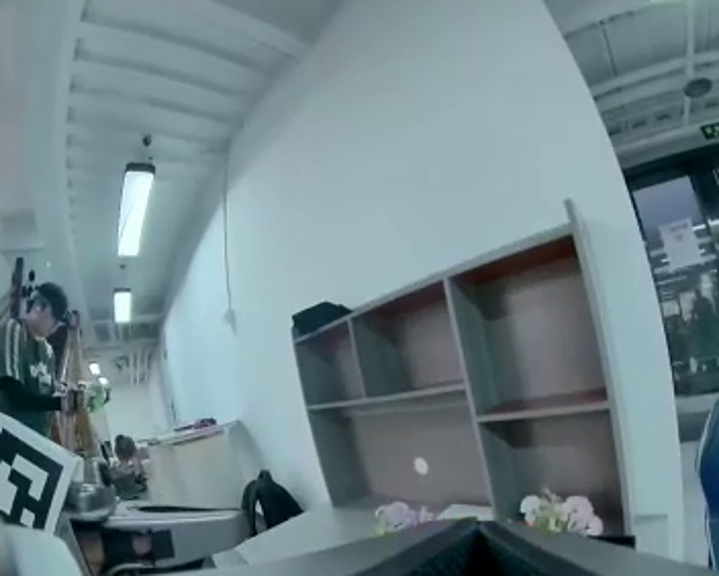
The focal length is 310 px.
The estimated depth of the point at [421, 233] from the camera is 34.4 in.
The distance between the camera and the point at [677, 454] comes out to 12.3 in.
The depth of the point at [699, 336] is 65.3 in.
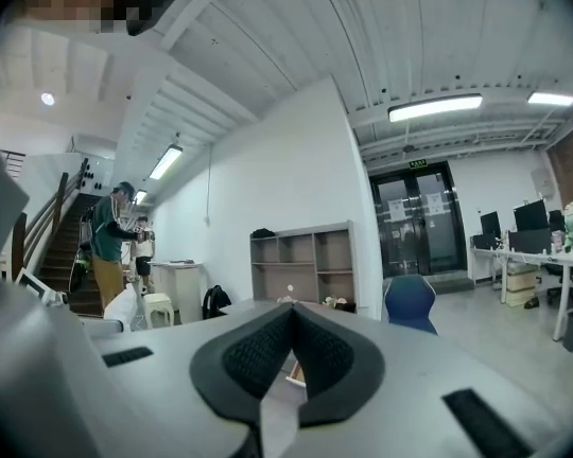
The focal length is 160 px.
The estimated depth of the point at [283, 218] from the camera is 56.2 in.
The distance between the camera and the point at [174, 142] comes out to 82.6 in.
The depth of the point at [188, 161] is 105.8 in.
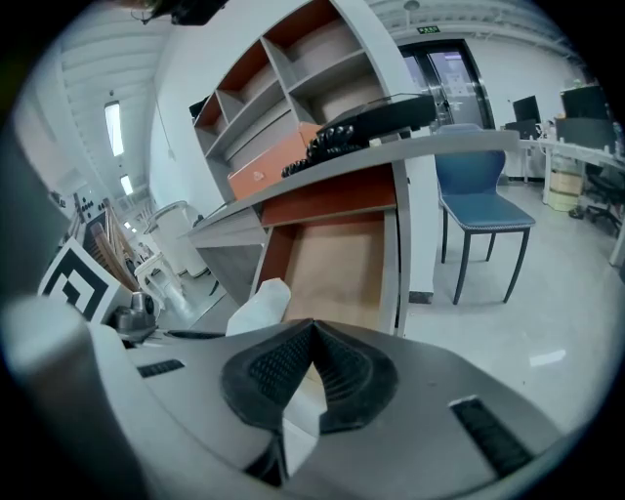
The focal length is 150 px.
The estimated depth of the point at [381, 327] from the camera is 4.4 in.
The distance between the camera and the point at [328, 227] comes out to 10.0 in.
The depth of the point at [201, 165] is 35.8 in.
